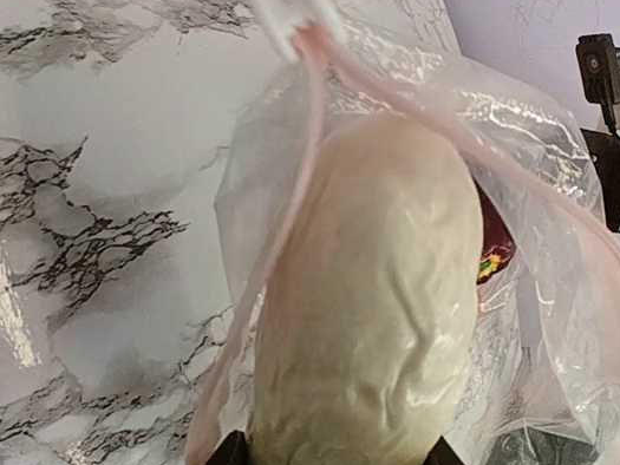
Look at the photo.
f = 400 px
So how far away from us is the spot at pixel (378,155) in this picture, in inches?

2.8 in.

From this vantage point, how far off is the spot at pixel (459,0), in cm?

57.8 cm.

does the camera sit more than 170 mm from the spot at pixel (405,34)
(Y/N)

Y.

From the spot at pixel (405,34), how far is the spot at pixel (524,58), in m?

0.294 m.

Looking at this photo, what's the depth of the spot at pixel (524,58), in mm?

545 mm.

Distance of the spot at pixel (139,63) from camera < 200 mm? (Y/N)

Y.

